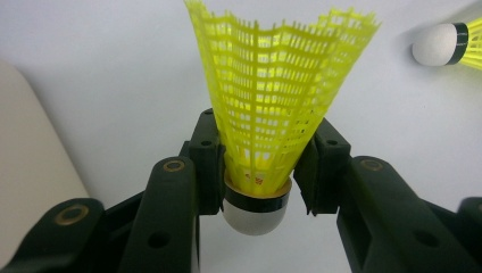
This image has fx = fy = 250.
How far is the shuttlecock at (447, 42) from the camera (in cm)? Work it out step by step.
Actual span ≈ 2.5 cm
Opposite edges: (447, 24), (447, 64)
Span in pixels = 64 - 24 = 40 px
Distance = focal length · actual span / span in pixels = 250 · 2.5 / 40 = 15.6 cm
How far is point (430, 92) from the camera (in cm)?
18.0
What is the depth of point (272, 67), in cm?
6.1
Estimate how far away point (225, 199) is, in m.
0.093
